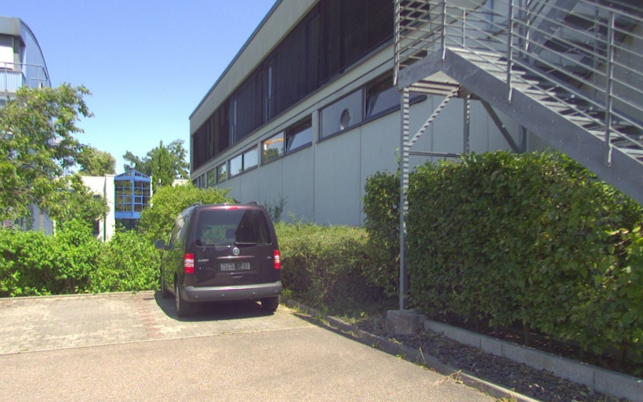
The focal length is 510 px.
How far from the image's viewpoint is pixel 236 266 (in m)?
7.87

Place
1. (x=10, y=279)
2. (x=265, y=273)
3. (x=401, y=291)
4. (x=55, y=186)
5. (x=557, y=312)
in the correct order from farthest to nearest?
(x=55, y=186) > (x=10, y=279) > (x=265, y=273) > (x=401, y=291) > (x=557, y=312)

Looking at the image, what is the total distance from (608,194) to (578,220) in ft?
0.94

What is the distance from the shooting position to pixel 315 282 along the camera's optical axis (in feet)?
28.4

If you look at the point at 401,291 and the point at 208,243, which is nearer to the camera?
the point at 401,291

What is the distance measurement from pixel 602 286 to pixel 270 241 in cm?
496

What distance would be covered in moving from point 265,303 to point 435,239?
373 cm

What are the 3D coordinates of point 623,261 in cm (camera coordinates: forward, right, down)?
(396, 223, 45)

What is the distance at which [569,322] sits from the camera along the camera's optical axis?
441cm

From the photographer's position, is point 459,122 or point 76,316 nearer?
point 76,316

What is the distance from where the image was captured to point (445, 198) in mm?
5945

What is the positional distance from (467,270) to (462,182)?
114 cm

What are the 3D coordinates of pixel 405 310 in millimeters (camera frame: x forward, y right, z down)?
(7302, 1192, 1533)

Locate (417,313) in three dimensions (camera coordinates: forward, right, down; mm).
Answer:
(6428, 1194, 1380)

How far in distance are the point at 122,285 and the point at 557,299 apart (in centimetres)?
929

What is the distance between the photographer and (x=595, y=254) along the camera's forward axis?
13.8ft

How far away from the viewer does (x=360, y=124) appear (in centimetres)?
1271

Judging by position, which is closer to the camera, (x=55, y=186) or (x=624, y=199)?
(x=624, y=199)

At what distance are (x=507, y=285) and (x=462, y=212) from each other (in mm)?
859

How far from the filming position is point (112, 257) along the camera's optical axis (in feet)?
37.2

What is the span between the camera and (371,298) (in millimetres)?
8013

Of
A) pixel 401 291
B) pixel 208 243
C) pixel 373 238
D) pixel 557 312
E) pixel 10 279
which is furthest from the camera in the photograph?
pixel 10 279

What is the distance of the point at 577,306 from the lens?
4.40m
